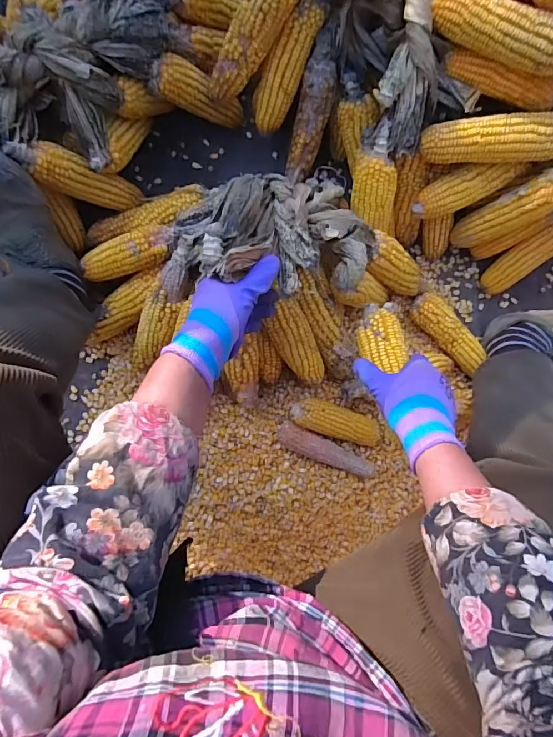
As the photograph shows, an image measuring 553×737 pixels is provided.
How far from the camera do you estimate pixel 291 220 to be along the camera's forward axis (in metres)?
0.49

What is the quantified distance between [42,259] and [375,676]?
24.07 inches

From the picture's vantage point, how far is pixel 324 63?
0.61 m

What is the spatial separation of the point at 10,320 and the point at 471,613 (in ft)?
1.50

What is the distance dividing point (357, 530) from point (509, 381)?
1.140 ft

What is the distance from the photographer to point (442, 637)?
0.38m

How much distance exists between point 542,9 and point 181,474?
66.3 cm

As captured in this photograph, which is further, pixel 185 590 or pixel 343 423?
pixel 343 423

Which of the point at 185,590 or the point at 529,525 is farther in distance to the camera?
the point at 185,590

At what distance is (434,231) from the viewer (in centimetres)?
73.6

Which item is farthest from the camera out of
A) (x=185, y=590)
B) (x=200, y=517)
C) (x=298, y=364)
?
(x=200, y=517)

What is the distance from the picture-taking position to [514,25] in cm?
50.6

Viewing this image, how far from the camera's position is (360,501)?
28.36 inches

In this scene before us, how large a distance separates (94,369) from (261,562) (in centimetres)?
42.7

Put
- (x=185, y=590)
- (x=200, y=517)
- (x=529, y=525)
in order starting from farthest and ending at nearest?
1. (x=200, y=517)
2. (x=185, y=590)
3. (x=529, y=525)

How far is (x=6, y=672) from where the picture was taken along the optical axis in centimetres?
19.6

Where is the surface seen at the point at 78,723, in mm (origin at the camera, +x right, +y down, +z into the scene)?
(-78, 139, 173)

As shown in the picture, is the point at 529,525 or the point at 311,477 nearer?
the point at 529,525

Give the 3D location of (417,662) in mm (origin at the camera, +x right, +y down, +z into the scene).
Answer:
(120, 251, 372)

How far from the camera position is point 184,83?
0.62m

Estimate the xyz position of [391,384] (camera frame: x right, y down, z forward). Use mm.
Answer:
(127, 18, 480)

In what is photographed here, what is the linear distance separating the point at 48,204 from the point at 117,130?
0.478 feet

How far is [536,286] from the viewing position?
2.677 ft
